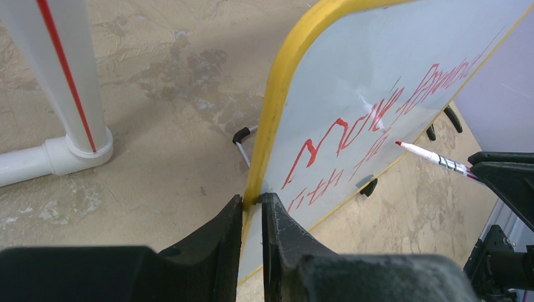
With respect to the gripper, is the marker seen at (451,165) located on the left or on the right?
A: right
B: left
A
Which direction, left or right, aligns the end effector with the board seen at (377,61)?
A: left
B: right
B
